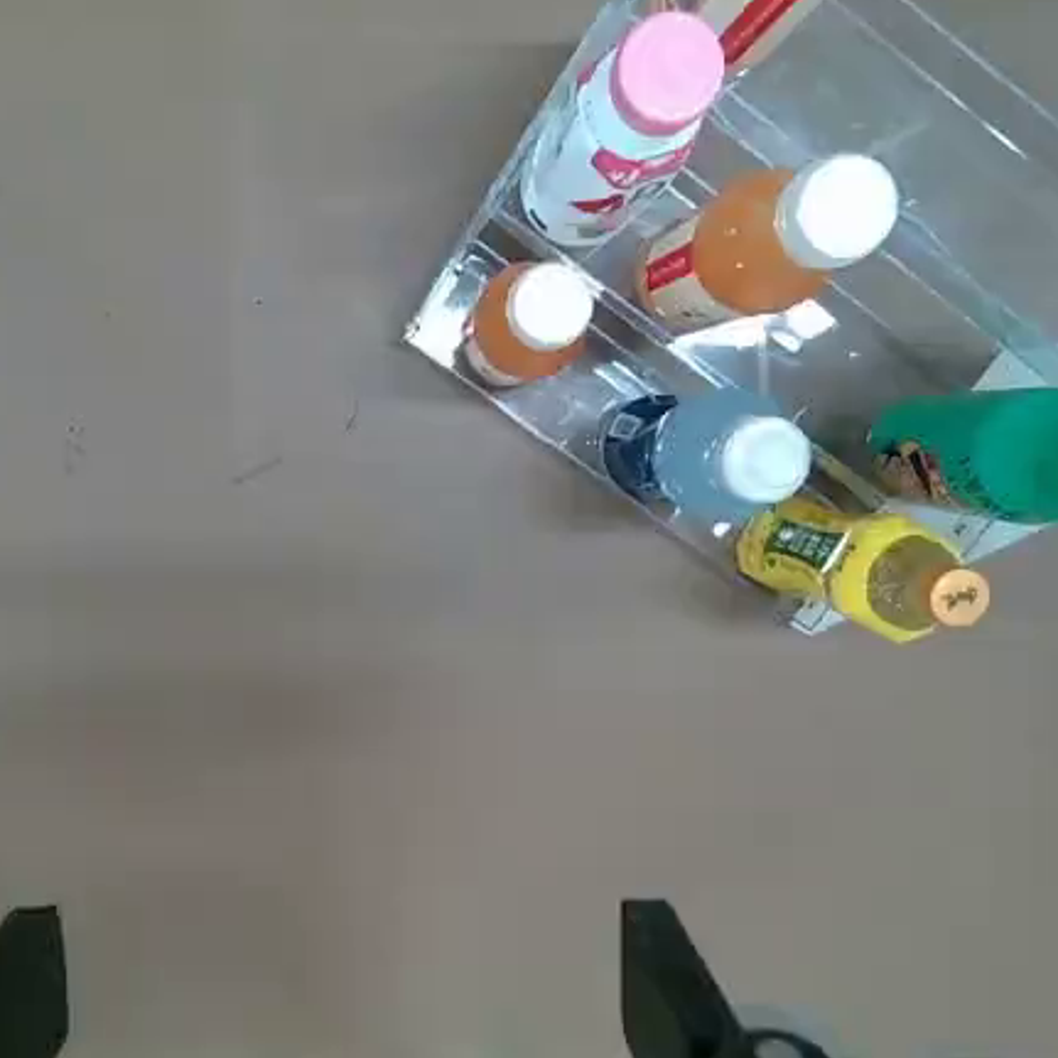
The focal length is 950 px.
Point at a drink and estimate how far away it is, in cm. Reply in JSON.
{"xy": [762, 246], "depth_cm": 38.4}
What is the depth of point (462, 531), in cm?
66.6
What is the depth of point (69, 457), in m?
0.66
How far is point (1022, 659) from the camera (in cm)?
67.8
